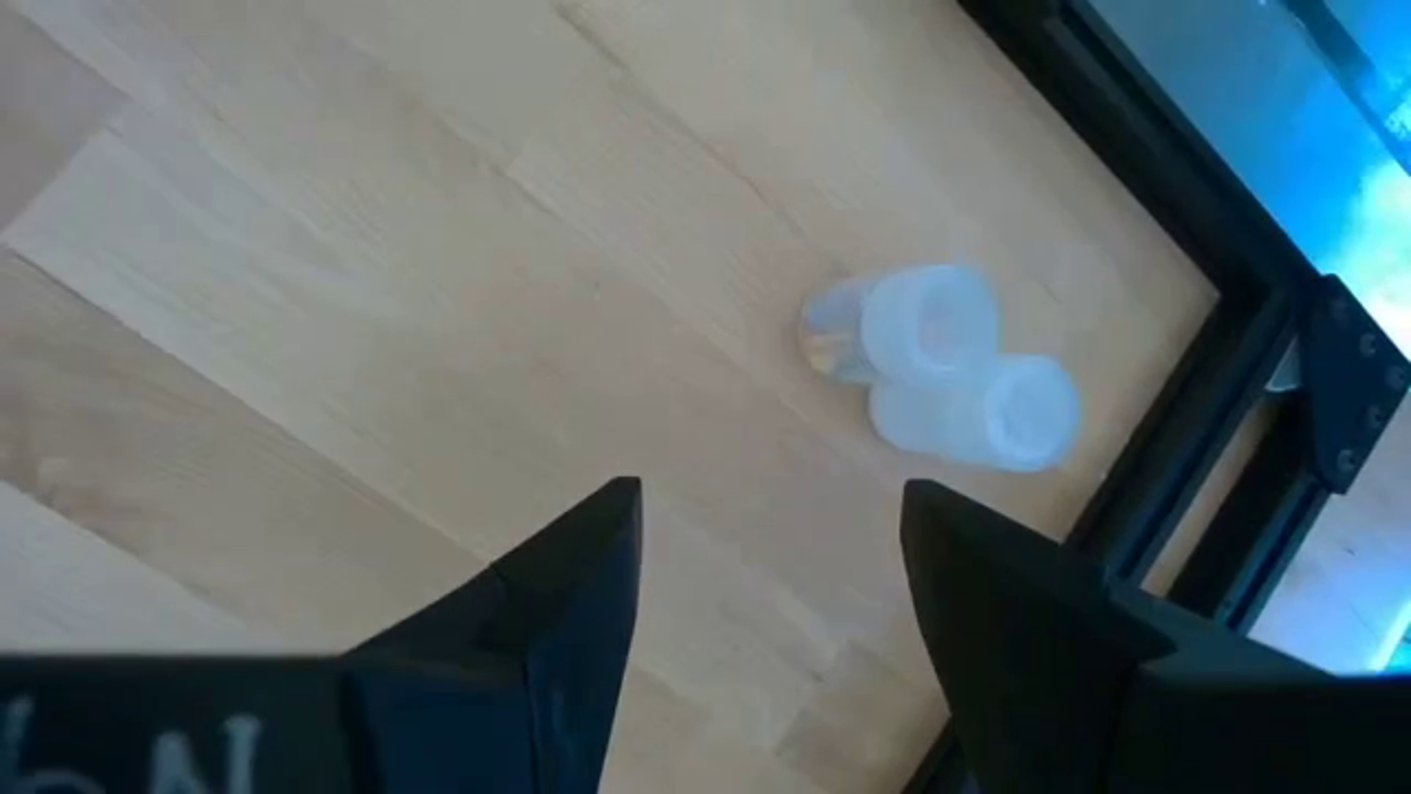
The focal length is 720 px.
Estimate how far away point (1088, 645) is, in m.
0.064
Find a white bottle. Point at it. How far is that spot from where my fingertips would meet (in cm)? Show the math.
Where the fingertips would meet: at (773, 520), depth ≈ 10.9 cm
White bottle: at (898, 327), depth ≈ 18.9 cm
Ahead = object depth - fingertip depth = 18.9 - 10.9 = 8.0 cm
Right of the fingertips ≈ 4.1 cm
Down from the fingertips ≈ -3.7 cm
Straight-line distance = √(ahead² + right² + down²) = √(8.0² + 4.1² + (-3.7)²) = 9.7 cm
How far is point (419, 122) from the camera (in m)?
0.202
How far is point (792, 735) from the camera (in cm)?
24.2
